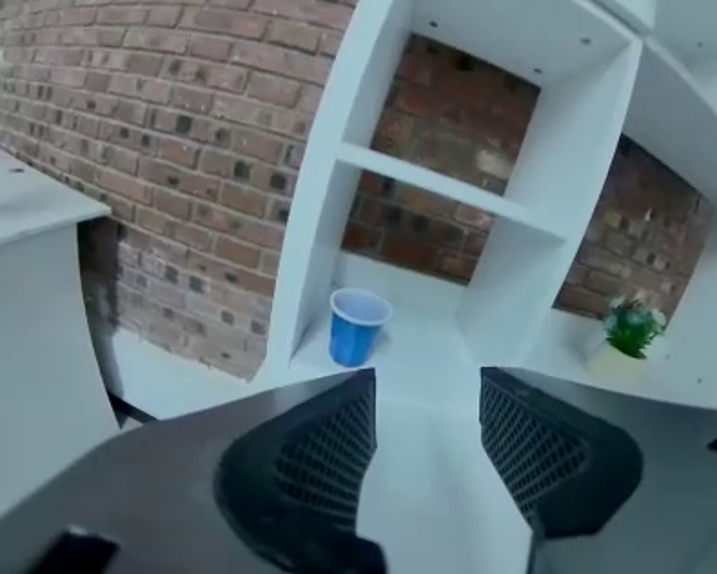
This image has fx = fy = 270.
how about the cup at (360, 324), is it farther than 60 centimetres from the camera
no
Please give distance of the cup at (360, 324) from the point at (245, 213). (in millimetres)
about 431 millimetres
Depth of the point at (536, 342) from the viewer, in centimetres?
about 52.5 centimetres
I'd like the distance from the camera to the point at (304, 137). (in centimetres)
about 51.3 centimetres
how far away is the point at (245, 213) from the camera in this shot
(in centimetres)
about 59.3 centimetres
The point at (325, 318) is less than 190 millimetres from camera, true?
no
